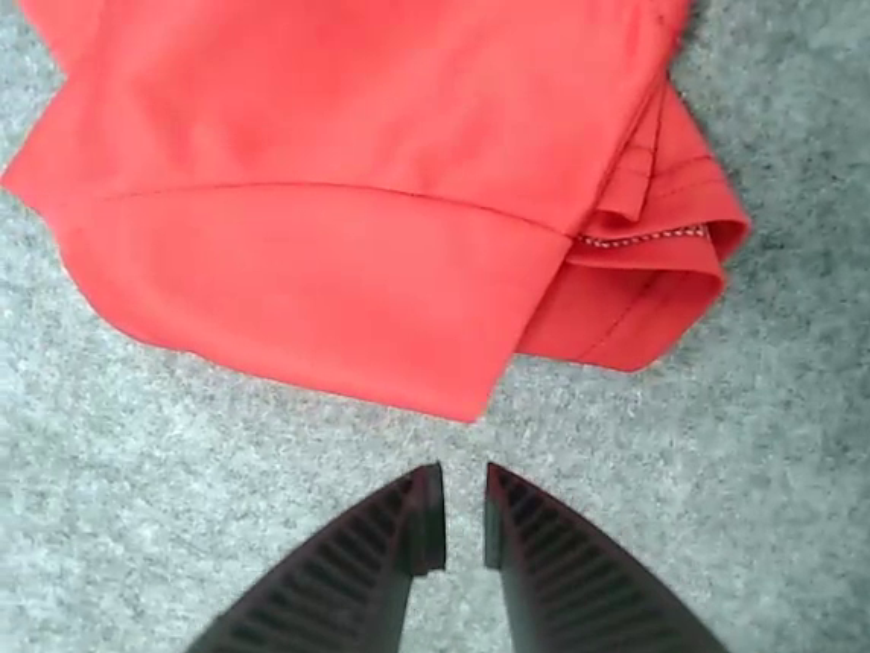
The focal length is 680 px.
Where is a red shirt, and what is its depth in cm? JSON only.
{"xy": [379, 198], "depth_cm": 17.3}
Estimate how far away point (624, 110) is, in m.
0.16
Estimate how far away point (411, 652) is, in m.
0.23
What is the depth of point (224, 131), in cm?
16.8
